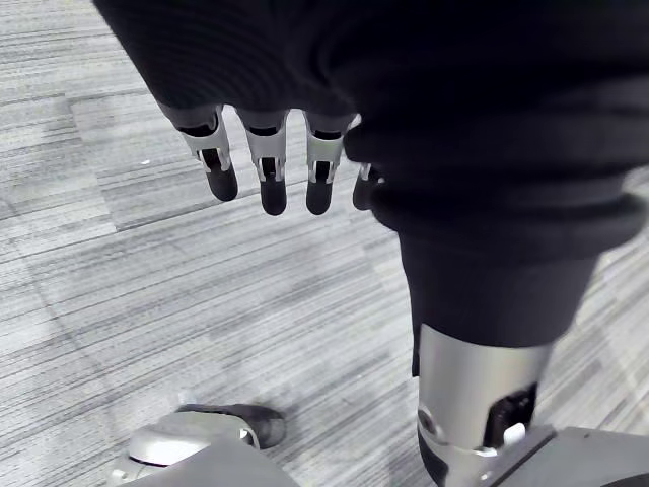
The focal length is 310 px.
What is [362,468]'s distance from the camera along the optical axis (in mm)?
544

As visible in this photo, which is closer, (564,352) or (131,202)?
(131,202)

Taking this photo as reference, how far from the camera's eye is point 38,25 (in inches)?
23.07

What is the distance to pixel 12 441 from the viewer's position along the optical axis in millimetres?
413

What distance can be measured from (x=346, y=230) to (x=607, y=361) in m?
0.773

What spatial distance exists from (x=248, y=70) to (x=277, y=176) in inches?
3.69

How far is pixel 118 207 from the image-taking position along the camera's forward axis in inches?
21.28

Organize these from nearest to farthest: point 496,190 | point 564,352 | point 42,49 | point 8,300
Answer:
point 496,190
point 8,300
point 42,49
point 564,352

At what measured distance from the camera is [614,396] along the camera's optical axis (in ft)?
2.537

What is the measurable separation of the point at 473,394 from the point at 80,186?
67.3 cm

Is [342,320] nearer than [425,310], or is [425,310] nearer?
[425,310]

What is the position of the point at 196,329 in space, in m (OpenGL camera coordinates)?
(-0.235, -0.131, -0.529)

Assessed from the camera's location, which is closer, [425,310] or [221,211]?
[425,310]

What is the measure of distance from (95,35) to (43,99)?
18.3cm

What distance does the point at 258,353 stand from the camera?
54.8 centimetres

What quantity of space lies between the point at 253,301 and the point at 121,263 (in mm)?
226

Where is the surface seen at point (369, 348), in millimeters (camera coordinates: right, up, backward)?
(73, -190, -614)

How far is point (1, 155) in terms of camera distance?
0.506 metres

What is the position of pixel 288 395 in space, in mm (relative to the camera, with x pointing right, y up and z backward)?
(-79, -251, -544)

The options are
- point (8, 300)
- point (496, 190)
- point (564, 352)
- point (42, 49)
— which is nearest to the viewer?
point (496, 190)

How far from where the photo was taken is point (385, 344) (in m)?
0.627

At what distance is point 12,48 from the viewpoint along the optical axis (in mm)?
559

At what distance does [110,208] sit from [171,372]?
0.302m
